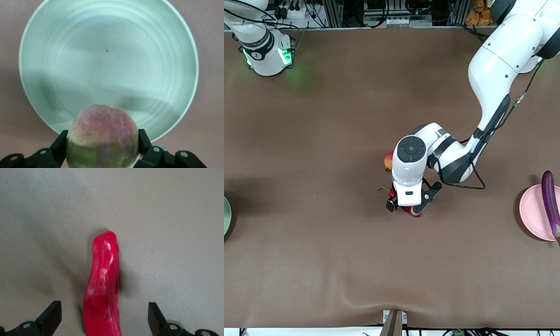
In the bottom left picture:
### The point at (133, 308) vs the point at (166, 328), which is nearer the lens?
The point at (166, 328).

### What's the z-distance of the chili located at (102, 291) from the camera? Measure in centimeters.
Around 13.6 centimeters.

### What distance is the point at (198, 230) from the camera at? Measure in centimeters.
Around 17.0 centimeters.

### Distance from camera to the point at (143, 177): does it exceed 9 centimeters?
Yep.

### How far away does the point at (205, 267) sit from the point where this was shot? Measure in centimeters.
Around 17.4 centimeters.

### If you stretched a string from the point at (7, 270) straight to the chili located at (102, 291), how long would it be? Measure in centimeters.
Around 10.9 centimeters.

